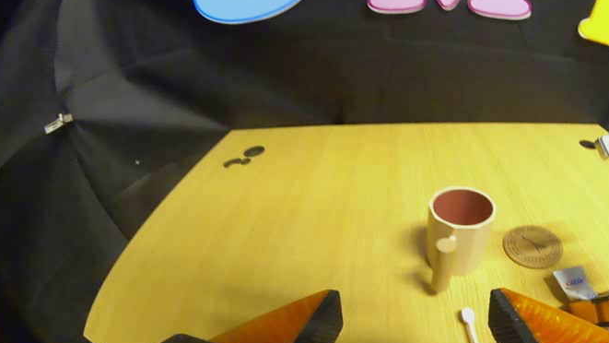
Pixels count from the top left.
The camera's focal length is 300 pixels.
<question>What's the additional depth of the wooden table at x=287, y=241 compared with the tube at x=575, y=281 in metres?</question>
<answer>Roughly 0.205 meters.</answer>
<question>What's the additional depth of the spot at pixel x=381, y=216 compared with the round cork coaster at x=532, y=246 in metres?</question>
<answer>Roughly 0.136 meters.</answer>
<question>What's the additional depth of the spot at pixel x=551, y=23 compared with the spot at pixel x=532, y=244 in metres?</question>
<answer>Roughly 0.079 meters.</answer>
<question>What's the additional depth of the spot at pixel x=323, y=91 compared with the beige cup at x=462, y=227 in metres?</question>
<answer>Roughly 0.439 meters.</answer>
<question>Please report the distance between the lens and the spot at pixel x=179, y=212. [metres]</question>
<answer>Roughly 0.557 meters.</answer>
